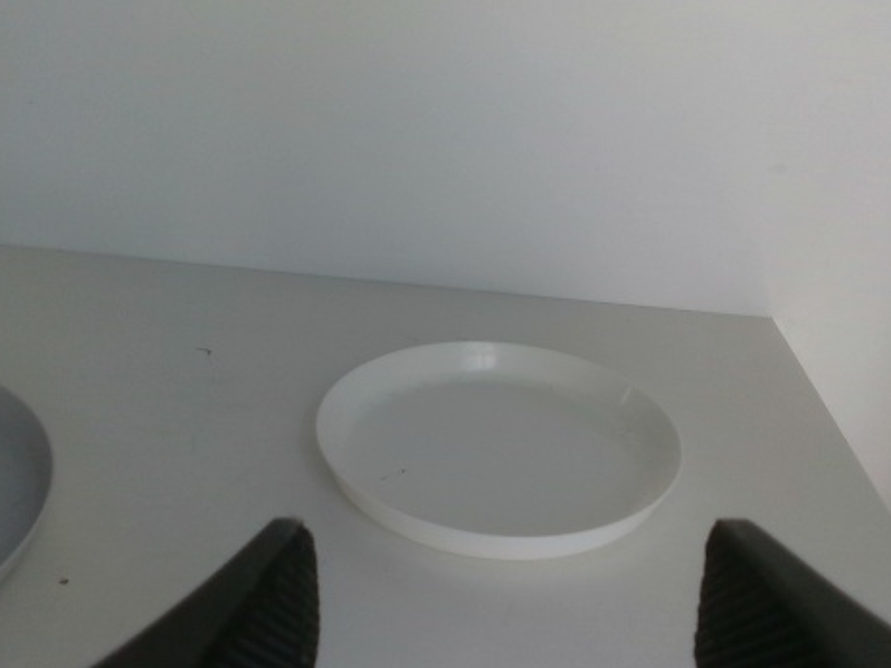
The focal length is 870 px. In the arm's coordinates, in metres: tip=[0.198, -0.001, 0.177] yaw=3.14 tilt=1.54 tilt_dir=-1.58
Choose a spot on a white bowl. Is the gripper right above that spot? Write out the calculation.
White bowl: pixel (499, 445)
Where the gripper would land: below the image
Offset right in the image ~ 0.015 m
Offset up in the image ~ 0.310 m
Image right, in the arm's axes = (cos(yaw), sin(yaw)) = (cos(3.14), sin(3.14)) = (-1.000, 0.002)
Image up, in the arm's axes = (-sin(yaw), cos(yaw)) = (-0.002, -1.000)
Move = offset right * image right + offset up * image up = 0.015 * (-1.000, 0.002) + 0.310 * (-0.002, -1.000) = (-0.016, -0.310) m
Goal = tip + move = (0.198, -0.001) + (-0.016, -0.310) = (0.182, -0.311) m
Length of the move = sqrt((-0.016)**2 + (-0.310)**2) = 0.310 m
Lined up (within 0.02 m)? 0.310 >= 0.02, so no
